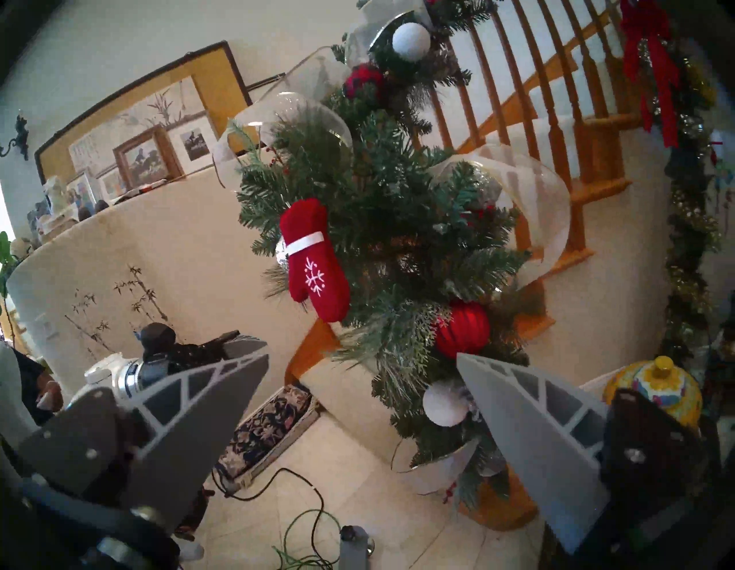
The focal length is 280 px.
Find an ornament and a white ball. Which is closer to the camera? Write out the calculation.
Ornament: at (317, 277), depth ≈ 28.0 cm
White ball: at (412, 38), depth ≈ 43.7 cm
Comparison: 28.0 < 43.7
Answer: ornament
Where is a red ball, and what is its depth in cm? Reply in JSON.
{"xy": [465, 333], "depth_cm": 32.1}
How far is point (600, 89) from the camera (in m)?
0.666
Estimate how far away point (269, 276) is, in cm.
49.9
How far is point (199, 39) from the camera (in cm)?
135.9
